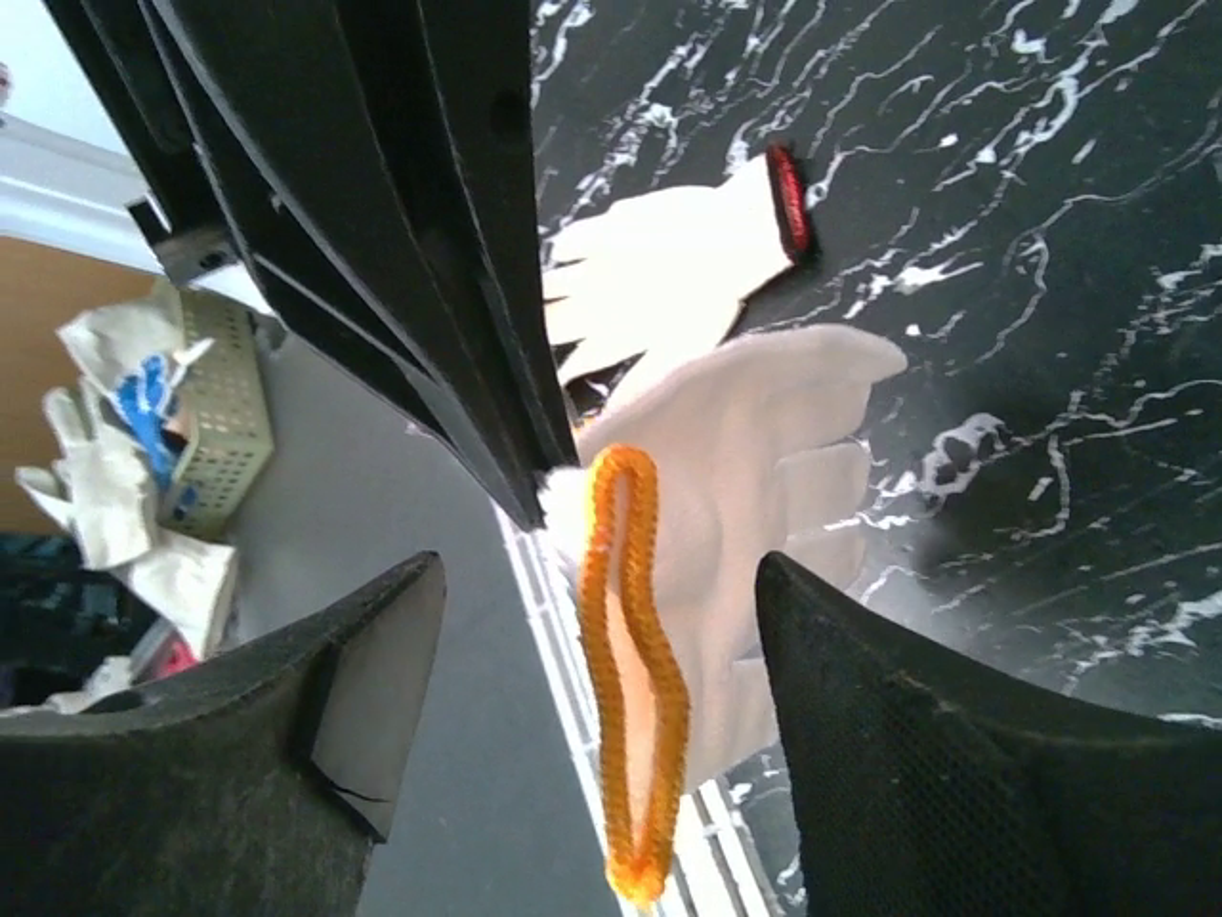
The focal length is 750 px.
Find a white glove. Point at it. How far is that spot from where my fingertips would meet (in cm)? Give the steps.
Where the fingertips would meet: at (599, 565), depth ~ 14.9 cm
White glove: at (111, 530), depth ~ 75.2 cm
Ahead = object depth - fingertip depth = 75.2 - 14.9 = 60.3 cm
Right of the fingertips ~ -50.6 cm
Down from the fingertips ~ 4.5 cm
Distance = sqrt(ahead**2 + right**2 + down**2) = sqrt(60.3**2 + (-50.6)**2 + 4.5**2) = 78.8 cm
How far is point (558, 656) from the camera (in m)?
0.47
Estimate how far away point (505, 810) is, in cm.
47.8
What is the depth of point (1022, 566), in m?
0.30
